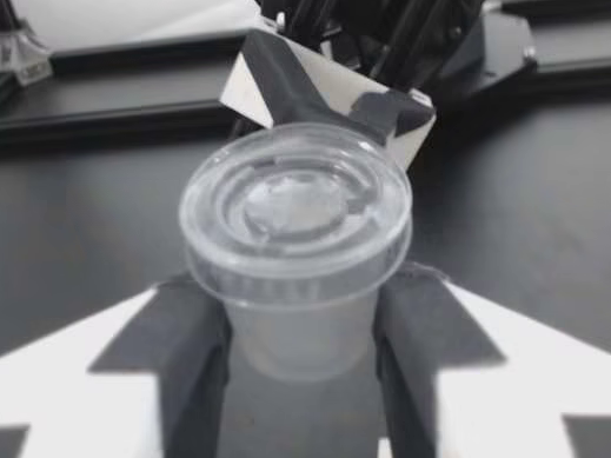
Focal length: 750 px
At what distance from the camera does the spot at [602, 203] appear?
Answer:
Depth: 41.4cm.
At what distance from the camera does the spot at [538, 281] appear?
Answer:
Depth: 37.1cm.
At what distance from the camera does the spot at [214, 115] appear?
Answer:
Depth: 57.3cm.
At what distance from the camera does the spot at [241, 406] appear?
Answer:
Depth: 34.9cm.
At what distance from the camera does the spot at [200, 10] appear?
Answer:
Depth: 102.7cm.
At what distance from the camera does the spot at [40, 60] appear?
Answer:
Depth: 75.3cm.
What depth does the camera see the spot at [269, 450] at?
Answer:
Close to 32.5cm.
